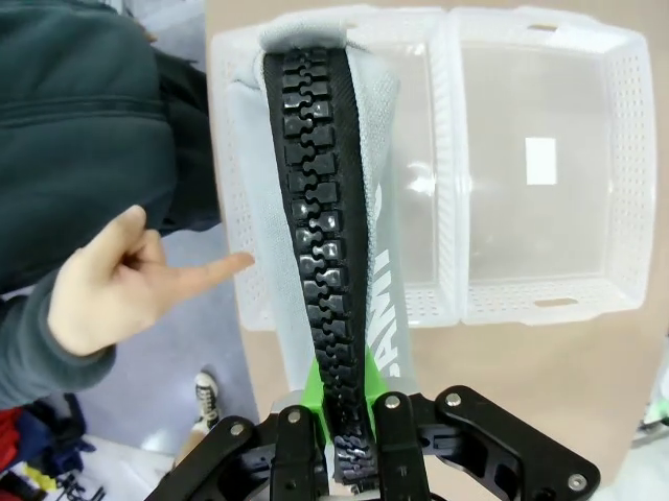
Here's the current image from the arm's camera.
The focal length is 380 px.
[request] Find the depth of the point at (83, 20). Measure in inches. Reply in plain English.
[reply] Seen from the camera, the point at (83, 20) lies at a depth of 10.9 in.
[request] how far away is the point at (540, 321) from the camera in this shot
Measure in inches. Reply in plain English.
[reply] The point at (540, 321) appears at a camera distance of 12.9 in.
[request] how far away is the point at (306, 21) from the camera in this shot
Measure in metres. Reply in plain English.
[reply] Relative to the camera, the point at (306, 21) sits at a depth of 0.104 m.
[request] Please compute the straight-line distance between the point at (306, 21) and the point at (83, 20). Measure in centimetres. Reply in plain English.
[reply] Straight-line distance, the point at (306, 21) to the point at (83, 20): 35.4 cm.
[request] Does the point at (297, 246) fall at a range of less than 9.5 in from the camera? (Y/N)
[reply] Y
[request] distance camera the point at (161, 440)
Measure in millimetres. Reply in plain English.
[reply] The range from the camera to the point at (161, 440) is 1780 mm.
